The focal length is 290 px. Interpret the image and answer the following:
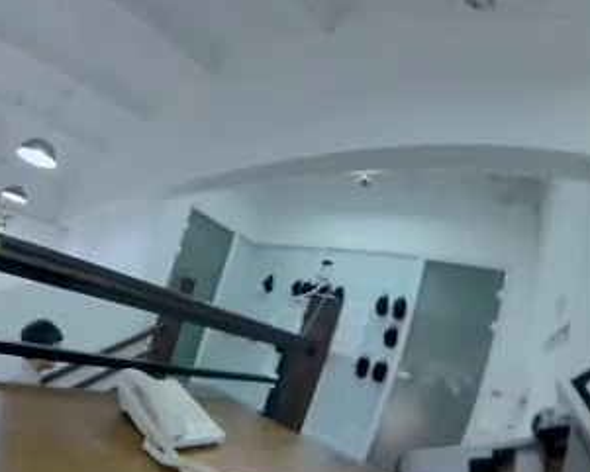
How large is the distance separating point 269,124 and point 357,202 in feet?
7.66

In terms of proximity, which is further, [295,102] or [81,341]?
[295,102]

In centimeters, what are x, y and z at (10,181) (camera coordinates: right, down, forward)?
(-649.7, -190.4, 535.3)

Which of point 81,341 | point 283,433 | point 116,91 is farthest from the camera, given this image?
point 116,91

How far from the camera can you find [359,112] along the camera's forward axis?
84.20 inches

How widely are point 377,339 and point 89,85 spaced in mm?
5555

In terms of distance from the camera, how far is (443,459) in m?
0.16

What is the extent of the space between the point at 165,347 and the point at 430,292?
3.29 meters

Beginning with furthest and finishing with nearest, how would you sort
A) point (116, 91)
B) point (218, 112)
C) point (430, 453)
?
point (116, 91)
point (218, 112)
point (430, 453)

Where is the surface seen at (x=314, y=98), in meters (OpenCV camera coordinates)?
(0.178, -1.091, 2.461)

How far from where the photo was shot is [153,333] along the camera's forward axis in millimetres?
2472

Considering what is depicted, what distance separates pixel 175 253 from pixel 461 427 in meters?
4.37

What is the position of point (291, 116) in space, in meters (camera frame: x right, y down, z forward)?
(-0.010, -0.989, 2.558)

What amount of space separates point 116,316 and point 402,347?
11.066ft

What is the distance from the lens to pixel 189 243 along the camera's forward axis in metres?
4.36

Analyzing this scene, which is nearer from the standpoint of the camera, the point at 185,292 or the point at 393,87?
the point at 393,87

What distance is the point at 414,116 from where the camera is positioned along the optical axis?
1879mm

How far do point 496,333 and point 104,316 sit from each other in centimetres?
421.9

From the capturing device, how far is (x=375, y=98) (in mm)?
2092

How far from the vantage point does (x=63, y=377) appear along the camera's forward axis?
1611 millimetres

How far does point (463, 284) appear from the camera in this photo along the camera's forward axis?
3.67 m

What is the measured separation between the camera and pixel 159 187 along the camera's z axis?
3535mm

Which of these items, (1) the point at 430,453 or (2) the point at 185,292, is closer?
(1) the point at 430,453
